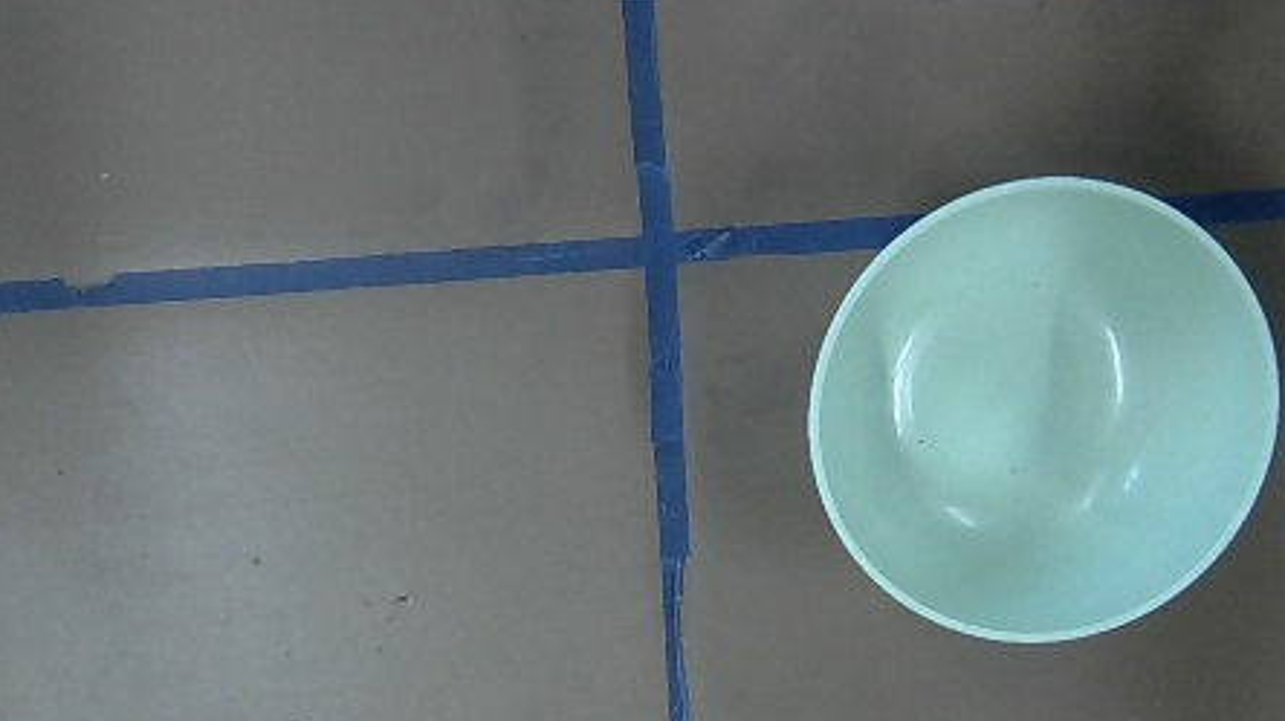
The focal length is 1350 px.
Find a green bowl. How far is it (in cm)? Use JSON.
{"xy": [1046, 389], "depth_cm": 44.2}
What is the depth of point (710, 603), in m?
0.46
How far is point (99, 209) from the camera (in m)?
0.43
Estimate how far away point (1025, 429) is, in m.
0.45
